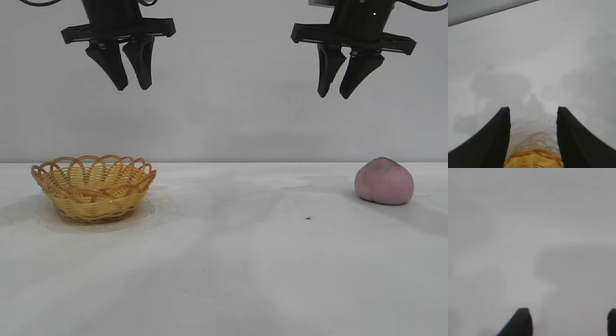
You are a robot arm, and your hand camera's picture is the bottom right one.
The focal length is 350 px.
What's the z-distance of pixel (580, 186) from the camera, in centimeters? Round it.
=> 29
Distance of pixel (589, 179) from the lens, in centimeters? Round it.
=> 29
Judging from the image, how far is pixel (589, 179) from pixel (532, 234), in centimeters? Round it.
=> 7
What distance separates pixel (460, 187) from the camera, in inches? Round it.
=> 12
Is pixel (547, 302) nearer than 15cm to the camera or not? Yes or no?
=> no
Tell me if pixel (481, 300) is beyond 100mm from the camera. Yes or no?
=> yes
